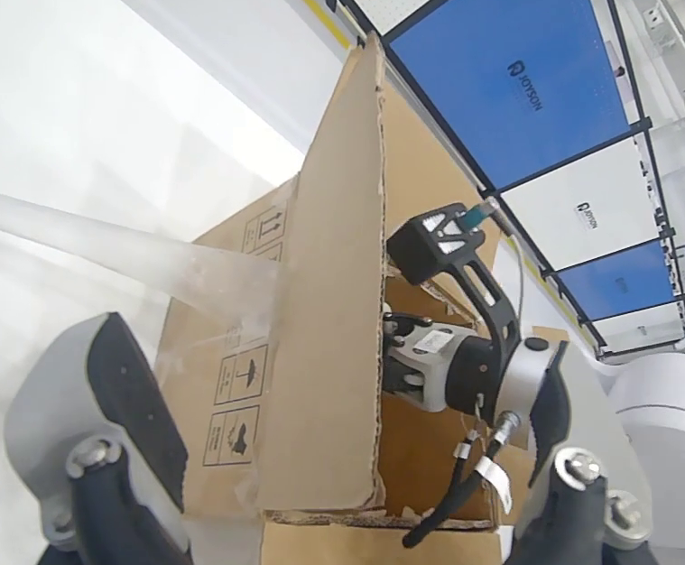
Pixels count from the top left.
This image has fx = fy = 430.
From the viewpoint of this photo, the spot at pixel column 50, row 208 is 0.34m away.
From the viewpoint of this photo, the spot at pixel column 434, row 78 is 2.56m away.
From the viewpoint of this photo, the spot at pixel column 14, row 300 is 0.30m away.
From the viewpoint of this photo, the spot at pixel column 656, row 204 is 3.22m away.
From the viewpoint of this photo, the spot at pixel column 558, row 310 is 4.30m away.
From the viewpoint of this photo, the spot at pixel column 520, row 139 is 2.86m away.
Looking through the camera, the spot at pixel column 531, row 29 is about 2.27m away.
